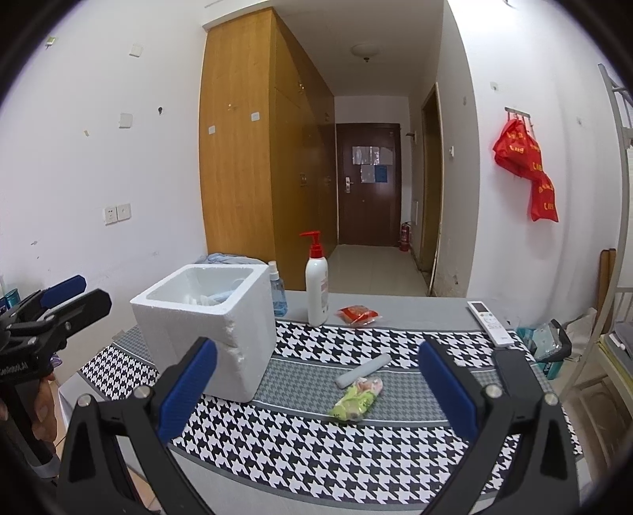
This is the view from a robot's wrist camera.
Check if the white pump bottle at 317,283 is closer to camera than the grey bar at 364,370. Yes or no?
No.
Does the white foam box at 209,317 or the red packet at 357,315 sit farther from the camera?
red packet
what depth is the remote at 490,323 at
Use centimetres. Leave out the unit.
43.0
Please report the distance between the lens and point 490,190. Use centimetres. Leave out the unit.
105.6
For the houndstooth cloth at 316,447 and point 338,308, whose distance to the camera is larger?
point 338,308
